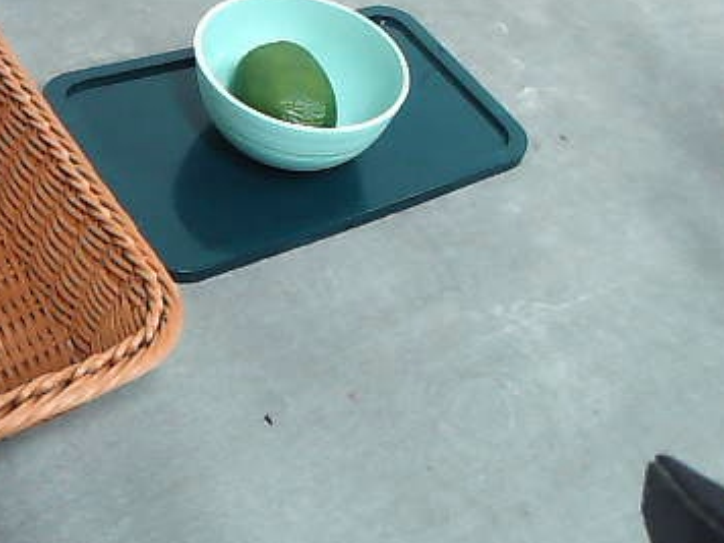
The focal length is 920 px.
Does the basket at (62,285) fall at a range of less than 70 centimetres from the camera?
Yes
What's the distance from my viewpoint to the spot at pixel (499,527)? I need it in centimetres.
41.4 centimetres
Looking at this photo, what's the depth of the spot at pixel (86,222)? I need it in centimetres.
40.2 centimetres
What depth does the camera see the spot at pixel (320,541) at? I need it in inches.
15.3 inches
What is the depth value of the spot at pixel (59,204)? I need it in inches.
16.3 inches
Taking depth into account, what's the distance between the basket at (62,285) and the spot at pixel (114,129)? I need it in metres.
0.134 metres
